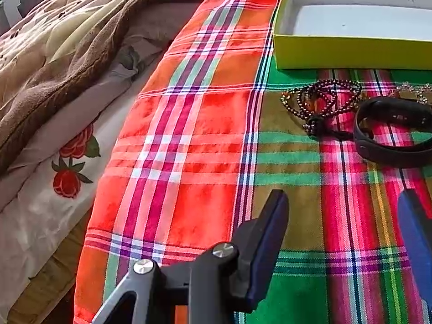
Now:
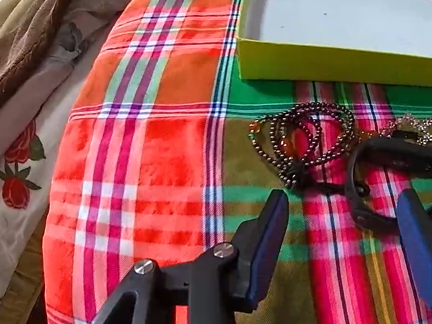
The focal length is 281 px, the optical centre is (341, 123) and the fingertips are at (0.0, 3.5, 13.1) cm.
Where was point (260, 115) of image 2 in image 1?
[291, 89]
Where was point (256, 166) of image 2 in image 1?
[285, 121]
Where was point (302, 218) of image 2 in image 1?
[318, 154]
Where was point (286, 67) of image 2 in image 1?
[311, 57]
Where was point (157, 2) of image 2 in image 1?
[209, 23]
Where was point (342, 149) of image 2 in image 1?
[351, 106]
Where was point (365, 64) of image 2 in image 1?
[371, 51]
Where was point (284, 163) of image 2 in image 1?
[307, 114]
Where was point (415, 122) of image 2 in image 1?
[411, 88]
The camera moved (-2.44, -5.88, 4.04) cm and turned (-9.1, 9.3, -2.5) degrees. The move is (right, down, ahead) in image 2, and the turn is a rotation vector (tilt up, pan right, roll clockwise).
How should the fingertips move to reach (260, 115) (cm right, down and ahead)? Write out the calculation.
In image 1: (291, 89)
Lens distortion: small
Without the rotation = (291, 89) rotated by (9.1, -9.3, 2.5) degrees = (242, 36)
Parallax in y = 36 - 115 = -79 px
Pixels from centre = 36 - 123 = -87 px
Depth = (focal length * move down - pixels from centre * move ahead) / parallax = (281 * (-5.88) - (-87) * 4.04) / (-79) = (-1652.28 - (-351.48)) / (-79) = -1300.8 / (-79) = 16.5 cm
Right of the camera = (x - centre x) * depth / focal length = (260 - 341) * 16.5 / 281 = -4.8 cm
Down from the camera = (y - centre y) * depth / focal length = (115 - 123) * 16.5 / 281 = -0.5 cm
Offset = (right, down, depth) - fingertips = (-4.8, -0.5, 16.5) - (0.0, 3.5, 13.1) = (-4.8, -4.0, 3.4) cm
Would closing now pinch that exact spot? no
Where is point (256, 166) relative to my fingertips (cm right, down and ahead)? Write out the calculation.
In image 1: (285, 121)
Lens distortion: small
Without the rotation = (285, 121) rotated by (9.1, -9.3, 2.5) degrees = (235, 71)
Parallax in y = 71 - 166 = -95 px
Pixels from centre = 71 - 123 = -52 px
Depth = (focal length * move down - pixels from centre * move ahead) / parallax = (281 * (-5.88) - (-52) * 4.04) / (-95) = (-1652.28 - (-210.08)) / (-95) = -1442.2 / (-95) = 15.2 cm
Right of the camera ≈ -4.8 cm
Down from the camera ≈ 2.4 cm
Offset = (right, down, depth) - fingertips = (-4.8, 2.4, 15.2) - (0.0, 3.5, 13.1) = (-4.8, -1.1, 2.1) cm
Would closing now pinch that exact spot? no
